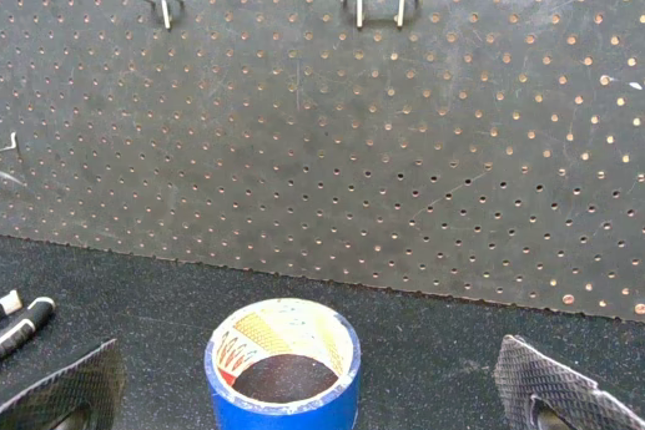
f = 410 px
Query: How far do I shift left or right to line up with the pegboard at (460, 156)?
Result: For the fingers to line up with the pegboard at (460, 156), the hand should shift 0.110 m to the right.
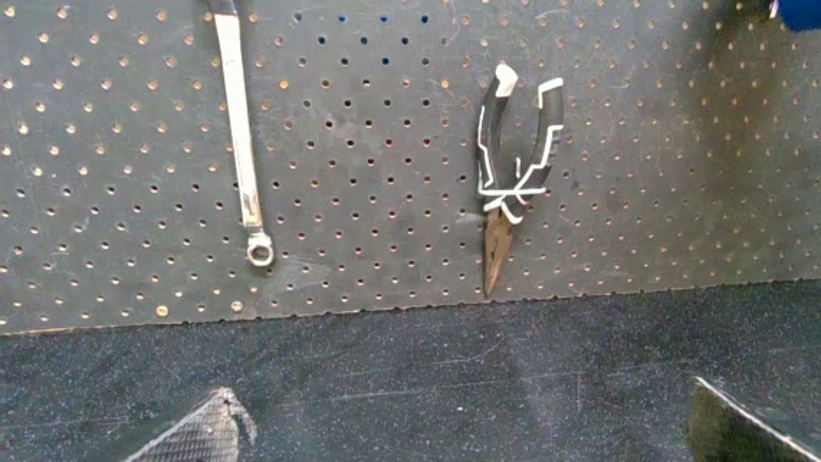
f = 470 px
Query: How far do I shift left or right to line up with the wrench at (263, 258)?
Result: For the fingers to line up with the wrench at (263, 258), the hand should shift 0.149 m to the left.
